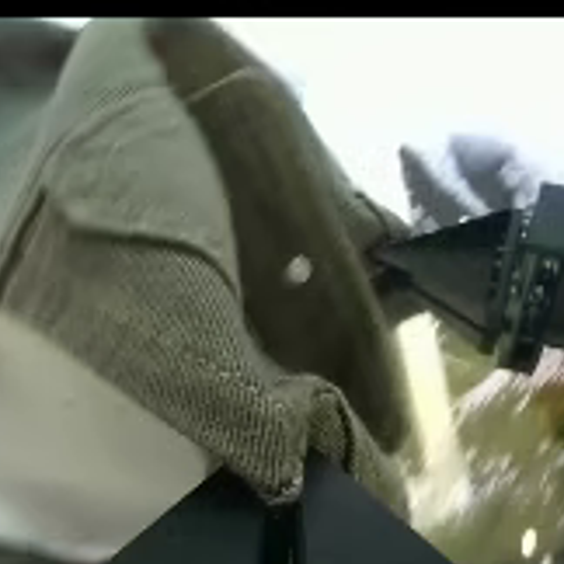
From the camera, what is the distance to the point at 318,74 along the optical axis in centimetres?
56.3

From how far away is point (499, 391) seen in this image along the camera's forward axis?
0.614m

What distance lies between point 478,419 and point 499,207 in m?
0.161

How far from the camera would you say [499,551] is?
0.595m

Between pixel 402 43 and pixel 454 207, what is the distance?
0.123 metres

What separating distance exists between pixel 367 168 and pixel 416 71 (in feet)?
0.297

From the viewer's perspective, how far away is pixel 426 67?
2.034 feet

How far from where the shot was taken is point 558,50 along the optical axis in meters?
0.705

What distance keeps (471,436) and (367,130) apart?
0.228m

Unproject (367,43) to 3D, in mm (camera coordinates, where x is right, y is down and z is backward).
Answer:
(59, -165, -590)

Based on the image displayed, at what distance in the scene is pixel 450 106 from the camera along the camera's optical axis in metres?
0.629

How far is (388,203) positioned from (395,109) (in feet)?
0.226

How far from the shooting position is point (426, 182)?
0.605 m

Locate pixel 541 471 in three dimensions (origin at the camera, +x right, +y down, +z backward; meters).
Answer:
(0.196, 0.143, -0.629)

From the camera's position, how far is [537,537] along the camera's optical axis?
0.617 metres

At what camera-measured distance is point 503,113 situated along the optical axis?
660 mm

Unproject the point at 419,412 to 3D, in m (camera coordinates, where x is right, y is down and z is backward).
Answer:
(0.094, 0.089, -0.571)

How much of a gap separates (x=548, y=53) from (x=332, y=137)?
243 mm
